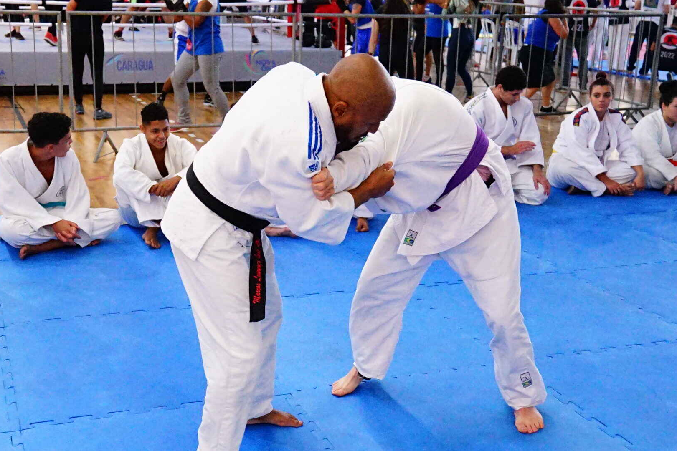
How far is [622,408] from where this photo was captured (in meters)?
3.12

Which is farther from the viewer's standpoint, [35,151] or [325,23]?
[325,23]

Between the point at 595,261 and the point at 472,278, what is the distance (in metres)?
2.11

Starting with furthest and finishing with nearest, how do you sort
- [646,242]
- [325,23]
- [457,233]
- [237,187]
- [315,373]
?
[325,23] → [646,242] → [315,373] → [457,233] → [237,187]

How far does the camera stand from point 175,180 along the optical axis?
466 centimetres

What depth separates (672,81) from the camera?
6.22 meters

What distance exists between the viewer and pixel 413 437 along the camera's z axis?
2859 mm

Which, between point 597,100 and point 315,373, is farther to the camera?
point 597,100

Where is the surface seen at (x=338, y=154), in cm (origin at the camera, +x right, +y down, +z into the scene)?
(0, -19, 218)

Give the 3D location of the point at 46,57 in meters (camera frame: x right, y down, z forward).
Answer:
(-3.37, -1.94, 9.01)

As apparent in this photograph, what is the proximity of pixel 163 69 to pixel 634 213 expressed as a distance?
6039 millimetres

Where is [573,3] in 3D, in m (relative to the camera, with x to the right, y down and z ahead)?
(2.84, -2.70, 9.88)

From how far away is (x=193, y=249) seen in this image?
2.27 metres

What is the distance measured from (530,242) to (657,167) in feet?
6.10

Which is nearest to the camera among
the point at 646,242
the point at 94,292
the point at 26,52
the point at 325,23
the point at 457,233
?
the point at 457,233

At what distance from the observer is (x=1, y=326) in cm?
350

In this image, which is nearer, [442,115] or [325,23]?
[442,115]

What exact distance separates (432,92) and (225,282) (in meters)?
0.90

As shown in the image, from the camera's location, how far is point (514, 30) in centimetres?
1088

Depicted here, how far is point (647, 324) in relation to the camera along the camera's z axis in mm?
3885

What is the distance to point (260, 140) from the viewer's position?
2.04 m

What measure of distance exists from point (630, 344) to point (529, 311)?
48cm

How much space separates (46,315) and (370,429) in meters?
1.67
